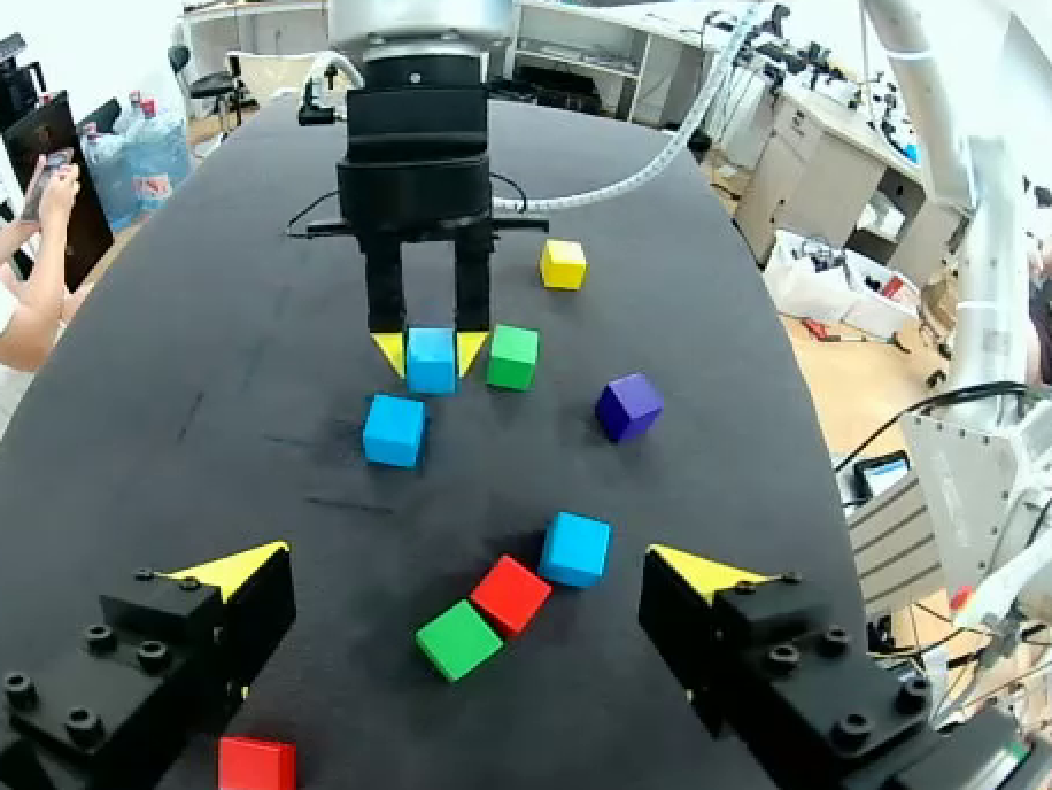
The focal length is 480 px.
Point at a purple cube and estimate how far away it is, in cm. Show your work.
Position in the image: (630, 405)
Opposite edges: (602, 421), (656, 390)
Size in the image = sqrt((656 - 602)^2 + (421 - 390)^2) = 62 px
True size ≈ 4.2 cm
Distance from the camera = focal length * true size / size in the image = 480 * 4.2 / 62 = 32.5 cm
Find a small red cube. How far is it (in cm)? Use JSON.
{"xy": [513, 593], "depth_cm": 22.2}
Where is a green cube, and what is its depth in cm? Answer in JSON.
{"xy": [455, 639], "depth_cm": 20.5}
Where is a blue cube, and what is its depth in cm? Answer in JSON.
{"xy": [573, 559], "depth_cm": 23.4}
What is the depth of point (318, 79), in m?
0.226
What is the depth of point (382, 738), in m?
0.191
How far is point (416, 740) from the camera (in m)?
0.192
